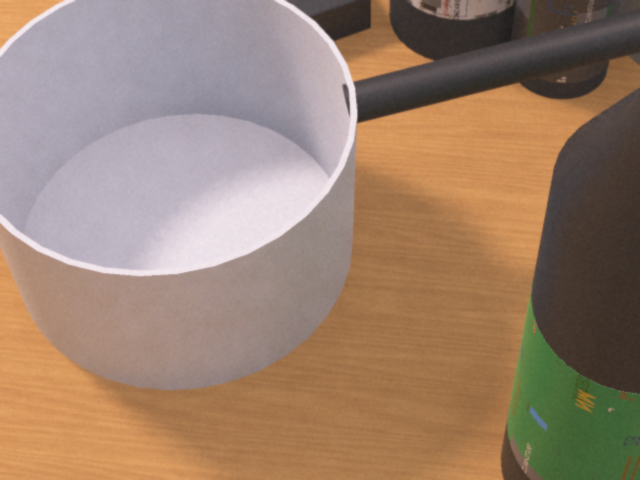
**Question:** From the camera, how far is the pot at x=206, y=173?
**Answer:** 81.3 centimeters

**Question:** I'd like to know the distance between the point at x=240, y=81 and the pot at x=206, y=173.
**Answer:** 5.8 centimeters

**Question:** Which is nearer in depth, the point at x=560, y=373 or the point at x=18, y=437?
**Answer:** the point at x=560, y=373

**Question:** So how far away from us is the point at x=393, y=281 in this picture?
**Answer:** 77.0 centimeters

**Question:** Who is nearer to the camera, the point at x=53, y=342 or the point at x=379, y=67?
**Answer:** the point at x=53, y=342

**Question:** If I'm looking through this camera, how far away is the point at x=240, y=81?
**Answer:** 80.8 centimeters

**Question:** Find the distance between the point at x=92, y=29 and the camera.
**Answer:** 76.5 centimeters

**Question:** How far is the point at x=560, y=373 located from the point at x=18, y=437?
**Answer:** 30.4 centimeters

